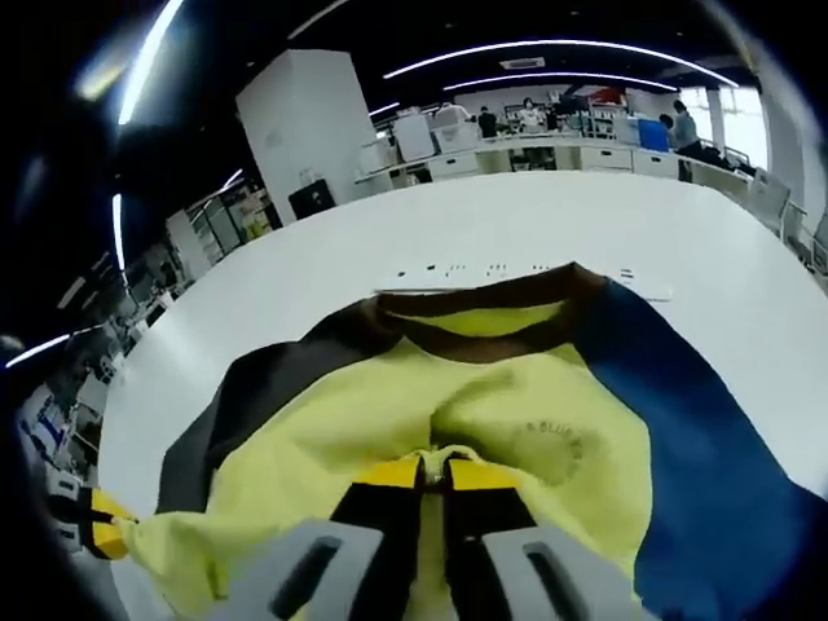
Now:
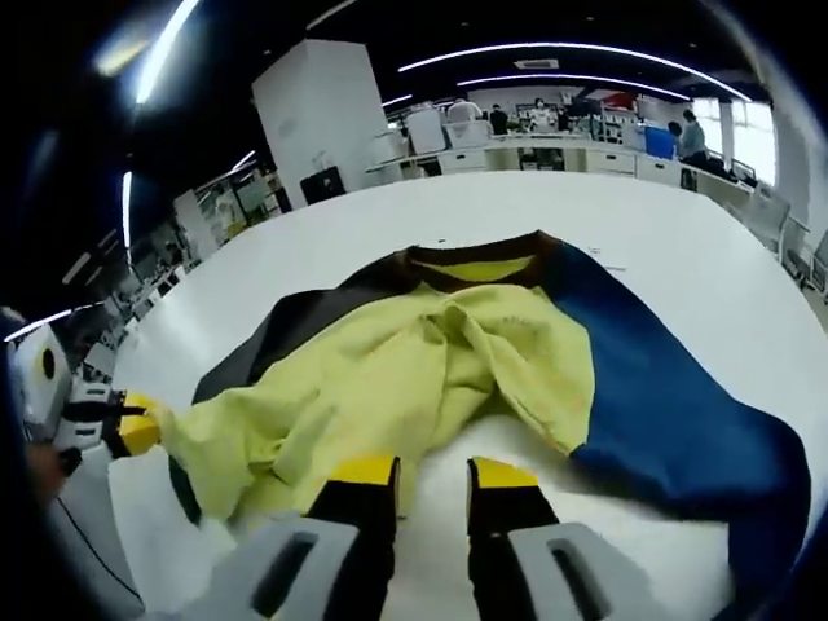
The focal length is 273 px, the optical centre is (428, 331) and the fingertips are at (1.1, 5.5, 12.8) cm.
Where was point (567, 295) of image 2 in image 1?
[612, 362]
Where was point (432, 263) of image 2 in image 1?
[416, 314]
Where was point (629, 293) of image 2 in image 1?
[695, 353]
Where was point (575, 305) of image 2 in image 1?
[623, 379]
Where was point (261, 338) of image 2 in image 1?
[215, 413]
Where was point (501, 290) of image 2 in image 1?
[523, 368]
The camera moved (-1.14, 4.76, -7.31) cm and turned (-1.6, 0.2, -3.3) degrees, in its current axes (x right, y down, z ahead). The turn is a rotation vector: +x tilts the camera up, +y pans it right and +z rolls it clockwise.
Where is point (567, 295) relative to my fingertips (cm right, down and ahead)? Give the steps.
In image 1: (612, 362)
Lens distortion: too large to triangulate
Depth by eye ≈ 20.2 cm
Right of the camera ≈ 11.4 cm
Down from the camera ≈ -2.9 cm
Offset = (right, down, depth) - fingertips = (11.4, -2.9, 20.2) - (1.1, 5.5, 12.8) = (10.3, -8.4, 7.4) cm
Between the fingers? no
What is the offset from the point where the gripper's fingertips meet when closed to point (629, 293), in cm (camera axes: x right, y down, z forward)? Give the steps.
In image 1: (695, 353)
Lens distortion: too large to triangulate
Depth by eye ≈ 16.8 cm
Right of the camera ≈ 15.5 cm
Down from the camera ≈ -3.0 cm
Offset = (right, down, depth) - fingertips = (15.5, -3.0, 16.8) - (1.1, 5.5, 12.8) = (14.4, -8.5, 4.0) cm
Between the fingers? no
